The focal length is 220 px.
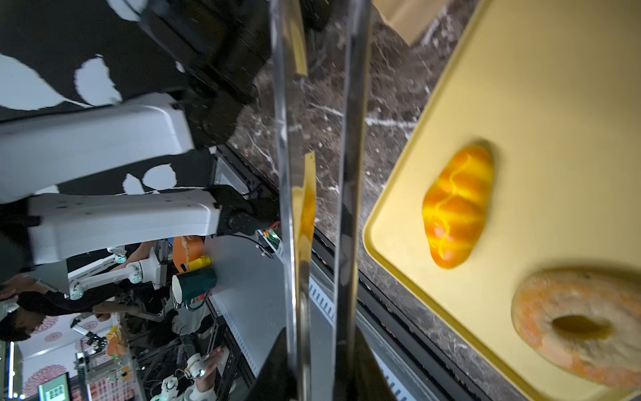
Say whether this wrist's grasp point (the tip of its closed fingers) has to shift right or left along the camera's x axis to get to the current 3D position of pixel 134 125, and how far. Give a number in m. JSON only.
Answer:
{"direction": "left", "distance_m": 0.199}

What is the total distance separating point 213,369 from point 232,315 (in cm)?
17.8

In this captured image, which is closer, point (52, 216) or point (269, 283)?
point (52, 216)

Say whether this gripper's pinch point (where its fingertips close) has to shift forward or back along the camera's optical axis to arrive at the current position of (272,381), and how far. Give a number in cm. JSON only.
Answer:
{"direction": "back", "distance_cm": 3.1}

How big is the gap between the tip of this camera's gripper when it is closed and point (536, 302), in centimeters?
23.0

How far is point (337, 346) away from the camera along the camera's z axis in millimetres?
68

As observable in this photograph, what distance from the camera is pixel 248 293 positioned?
61.6cm

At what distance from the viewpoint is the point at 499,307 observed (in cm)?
24.6

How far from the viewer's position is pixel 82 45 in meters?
0.407

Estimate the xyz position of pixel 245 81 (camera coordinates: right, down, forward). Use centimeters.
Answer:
(-9.5, -15.4, 29.7)

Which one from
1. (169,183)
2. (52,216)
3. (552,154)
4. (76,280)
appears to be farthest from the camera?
(76,280)

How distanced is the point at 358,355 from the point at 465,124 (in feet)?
0.881

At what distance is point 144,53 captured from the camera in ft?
1.524

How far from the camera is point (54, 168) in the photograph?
219mm

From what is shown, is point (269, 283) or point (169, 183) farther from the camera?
point (169, 183)

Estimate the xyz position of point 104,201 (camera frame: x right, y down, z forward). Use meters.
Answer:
(-0.264, -0.006, 0.278)

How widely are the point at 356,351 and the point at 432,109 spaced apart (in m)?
0.277

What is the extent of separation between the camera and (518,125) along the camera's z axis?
22.2 cm

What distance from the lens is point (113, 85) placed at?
45.9 cm

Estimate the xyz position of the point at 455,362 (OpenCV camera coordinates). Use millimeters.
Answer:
(179, 188, 289)

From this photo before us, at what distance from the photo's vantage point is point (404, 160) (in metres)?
0.295

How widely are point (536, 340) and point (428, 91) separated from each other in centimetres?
26.5

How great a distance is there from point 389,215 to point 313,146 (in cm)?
18.4

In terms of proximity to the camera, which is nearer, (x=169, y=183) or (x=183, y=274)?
(x=169, y=183)

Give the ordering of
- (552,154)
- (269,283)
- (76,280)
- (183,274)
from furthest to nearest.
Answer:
(76,280) → (183,274) → (269,283) → (552,154)

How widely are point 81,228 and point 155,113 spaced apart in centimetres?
15.0

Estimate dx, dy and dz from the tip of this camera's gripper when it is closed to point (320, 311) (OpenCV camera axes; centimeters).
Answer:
(0.6, 14.0, 34.3)
